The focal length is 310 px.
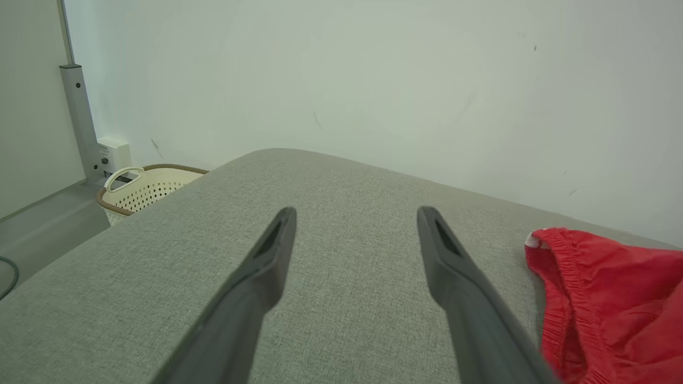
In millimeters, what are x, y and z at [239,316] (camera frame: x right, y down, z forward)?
(-23, 29, 70)

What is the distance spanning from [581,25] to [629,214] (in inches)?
14.67

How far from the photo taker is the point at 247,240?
289 mm

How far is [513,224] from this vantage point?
1.212ft

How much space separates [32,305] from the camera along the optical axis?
220 mm

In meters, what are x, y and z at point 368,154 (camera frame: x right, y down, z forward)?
(0.057, -0.082, 0.655)

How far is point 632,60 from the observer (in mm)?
466

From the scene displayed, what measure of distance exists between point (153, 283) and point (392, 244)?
0.209m

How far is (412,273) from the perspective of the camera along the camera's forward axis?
0.268m

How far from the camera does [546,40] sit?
19.34 inches

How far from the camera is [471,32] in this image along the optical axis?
1.699ft

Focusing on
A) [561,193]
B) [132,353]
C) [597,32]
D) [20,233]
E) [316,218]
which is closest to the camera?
[132,353]

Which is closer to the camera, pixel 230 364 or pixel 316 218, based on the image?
pixel 230 364

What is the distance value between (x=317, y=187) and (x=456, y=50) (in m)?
0.377

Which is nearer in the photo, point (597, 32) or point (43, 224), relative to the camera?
point (597, 32)

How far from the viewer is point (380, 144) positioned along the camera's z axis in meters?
0.640

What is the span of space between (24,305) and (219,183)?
0.696ft

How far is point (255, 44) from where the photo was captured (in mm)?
633

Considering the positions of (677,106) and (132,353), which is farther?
(677,106)

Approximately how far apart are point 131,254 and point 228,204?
0.338 ft

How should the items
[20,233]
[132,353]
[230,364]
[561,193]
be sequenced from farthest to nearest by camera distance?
[20,233]
[561,193]
[132,353]
[230,364]

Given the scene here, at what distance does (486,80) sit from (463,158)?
6.04 inches

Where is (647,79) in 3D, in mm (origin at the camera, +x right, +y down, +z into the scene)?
(519, -191, 470)
